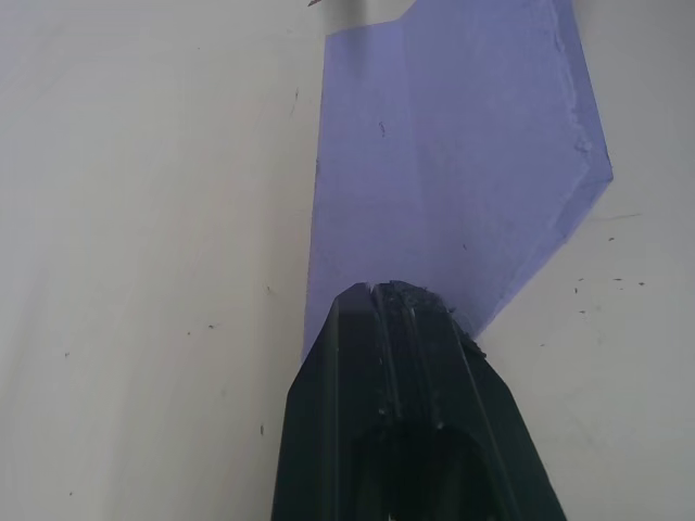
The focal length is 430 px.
**When you look at this photo, can you tell me which of the two, point column 505, row 391 or point column 243, row 278, is positioned farther away from the camera that took it?**
point column 243, row 278

**depth of point column 593, row 356**
98 mm

**How far from the camera would you say point column 593, row 373 is?**
97 mm

**Compare the depth of point column 312, row 90 and point column 295, row 237; which is closer to the camera?**
point column 295, row 237

**Camera distance of point column 383, row 37?**
133 mm

**Please determine how far apart point column 383, row 37 and point column 312, row 90 are.**
28 mm

